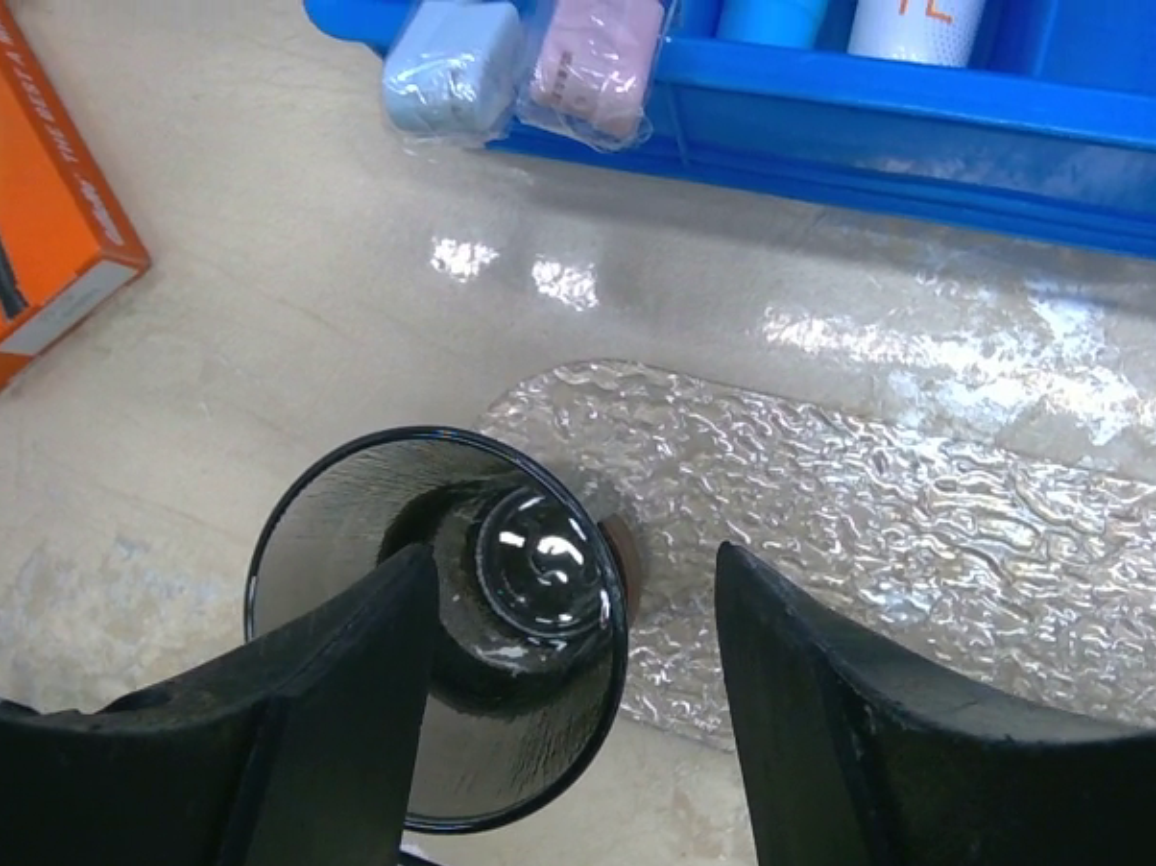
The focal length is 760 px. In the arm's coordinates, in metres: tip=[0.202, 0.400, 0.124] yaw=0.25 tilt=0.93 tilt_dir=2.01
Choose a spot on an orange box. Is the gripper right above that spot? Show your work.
Orange box: at (10, 212)
Spot straight below the gripper: (656, 534)
Offset right in the image ≈ -0.236 m
Offset up in the image ≈ 0.119 m
Image right, in the arm's axes = (cos(yaw), sin(yaw)) = (cos(0.25), sin(0.25)) = (0.969, 0.247)
Image up, in the arm's axes = (-sin(yaw), cos(yaw)) = (-0.247, 0.969)
Move = offset right × image right + offset up × image up = -0.236 × (0.969, 0.247) + 0.119 × (-0.247, 0.969) = (-0.258, 0.057) m
Target = tip + move = (0.202, 0.400) + (-0.258, 0.057) = (-0.056, 0.457) m
Distance to move = √((-0.258)² + 0.057²) = 0.264 m
Lined up (within 0.02 m)? 0.264 ≥ 0.02, so no
